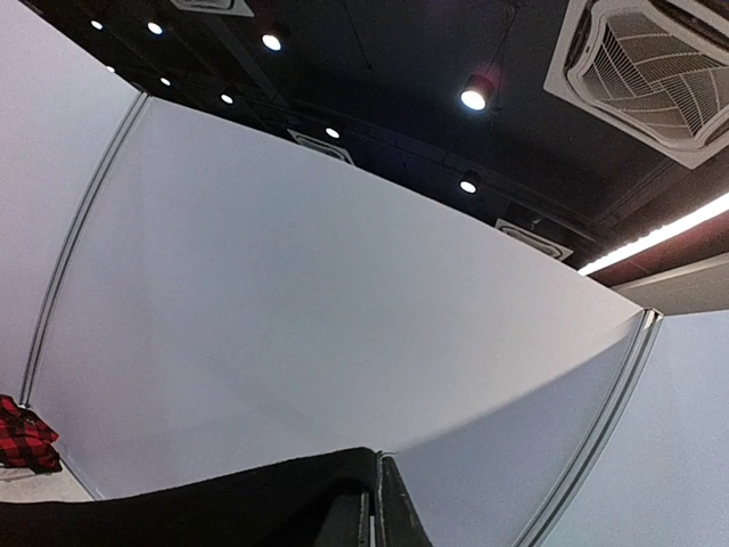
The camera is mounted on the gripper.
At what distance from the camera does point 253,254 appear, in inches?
About 26.8 inches from the camera.
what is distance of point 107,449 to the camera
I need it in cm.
It's about 70.7 centimeters away.
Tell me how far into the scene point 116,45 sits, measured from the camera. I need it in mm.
That's 3830 millimeters.
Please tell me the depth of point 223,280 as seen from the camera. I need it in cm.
I'd say 68.9 centimeters.
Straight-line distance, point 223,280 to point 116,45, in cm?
Around 534.4 centimeters, point to point.
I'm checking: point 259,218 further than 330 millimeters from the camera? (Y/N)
Y
